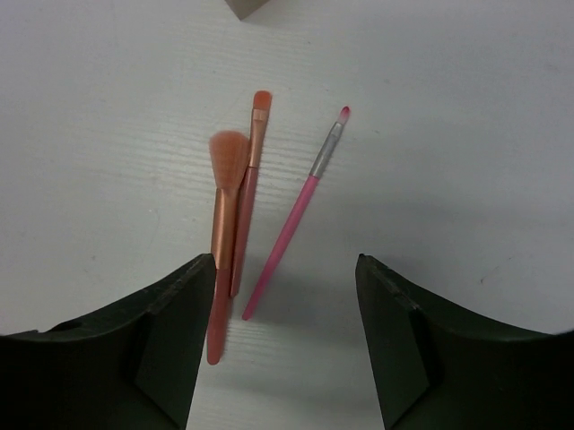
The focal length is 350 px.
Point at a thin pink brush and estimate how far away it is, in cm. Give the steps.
Position in the image: (300, 210)
Edge pixels: (244, 320), (348, 106)
Apparent span = sqrt((348 - 244)^2 + (320 - 106)^2) = 238 px
Actual span ≈ 12.0 cm
Depth = focal length * actual span / apparent span = 350 * 12.0 / 238 = 17.6 cm
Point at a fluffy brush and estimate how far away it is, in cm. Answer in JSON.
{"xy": [221, 215], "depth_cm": 17.3}
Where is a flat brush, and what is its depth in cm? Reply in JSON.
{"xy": [252, 170], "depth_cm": 17.6}
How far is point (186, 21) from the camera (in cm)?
18.0
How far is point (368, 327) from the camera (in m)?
0.129
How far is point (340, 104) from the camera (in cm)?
17.6
